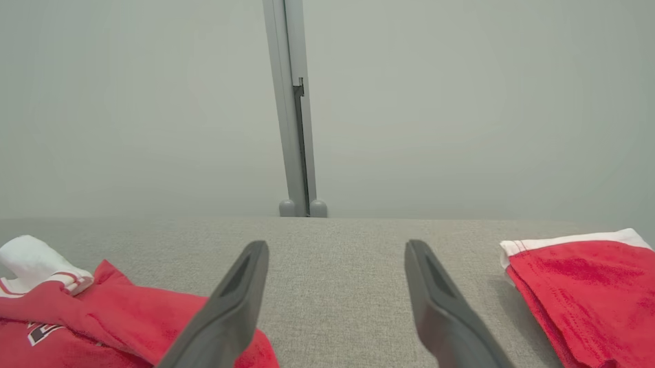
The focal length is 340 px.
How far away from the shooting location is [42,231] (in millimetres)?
460

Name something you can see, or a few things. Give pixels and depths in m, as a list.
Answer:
- garment [64,336]: 0.192 m

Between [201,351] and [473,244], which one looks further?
[473,244]

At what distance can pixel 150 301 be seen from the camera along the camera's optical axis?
0.23 m

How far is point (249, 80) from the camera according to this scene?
0.70 m

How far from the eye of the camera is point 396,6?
2.017 ft

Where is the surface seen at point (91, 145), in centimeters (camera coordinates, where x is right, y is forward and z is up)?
(-54.9, 79.8, 8.8)

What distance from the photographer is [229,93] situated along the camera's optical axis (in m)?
0.71

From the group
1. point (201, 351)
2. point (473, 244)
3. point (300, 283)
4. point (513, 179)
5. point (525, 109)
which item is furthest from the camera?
point (513, 179)

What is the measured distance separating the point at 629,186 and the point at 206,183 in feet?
2.98

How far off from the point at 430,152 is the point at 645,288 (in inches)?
19.94

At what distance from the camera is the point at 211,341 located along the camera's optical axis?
2.67 inches

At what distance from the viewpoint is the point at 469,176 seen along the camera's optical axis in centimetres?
71.4

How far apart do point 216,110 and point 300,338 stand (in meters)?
0.59

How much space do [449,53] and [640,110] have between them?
14.59 inches

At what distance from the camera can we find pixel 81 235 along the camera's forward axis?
436 millimetres

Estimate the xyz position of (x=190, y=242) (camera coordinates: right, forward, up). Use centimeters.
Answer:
(-16.3, 39.6, -6.9)

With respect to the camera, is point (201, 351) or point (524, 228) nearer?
point (201, 351)
